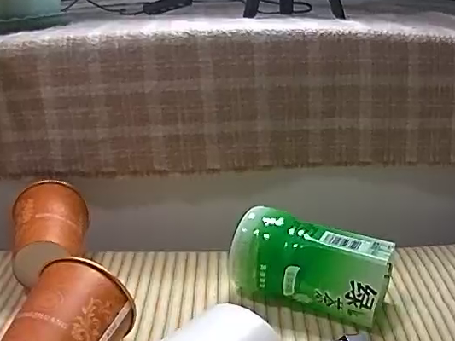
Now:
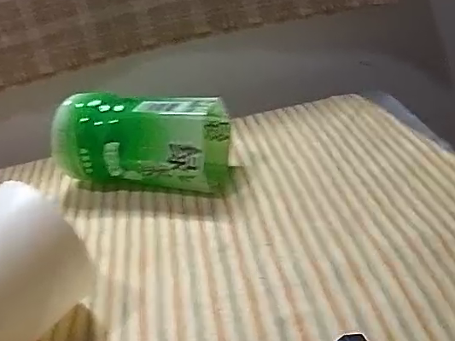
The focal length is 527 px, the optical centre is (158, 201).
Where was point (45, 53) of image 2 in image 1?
[217, 149]
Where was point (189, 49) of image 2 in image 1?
[348, 174]
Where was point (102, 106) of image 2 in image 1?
[287, 228]
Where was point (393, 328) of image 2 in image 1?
out of view
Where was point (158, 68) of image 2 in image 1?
[317, 186]
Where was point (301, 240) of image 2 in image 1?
out of view
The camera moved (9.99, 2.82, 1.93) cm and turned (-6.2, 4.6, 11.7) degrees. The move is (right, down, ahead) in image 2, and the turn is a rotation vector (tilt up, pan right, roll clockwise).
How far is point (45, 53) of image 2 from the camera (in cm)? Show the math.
Same point in image 1: (217, 149)
Lens distortion: too large to triangulate
Depth by eye ~ 44.9 cm
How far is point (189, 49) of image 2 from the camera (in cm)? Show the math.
Same point in image 1: (348, 174)
Lens distortion: too large to triangulate
Depth by eye ~ 46.3 cm
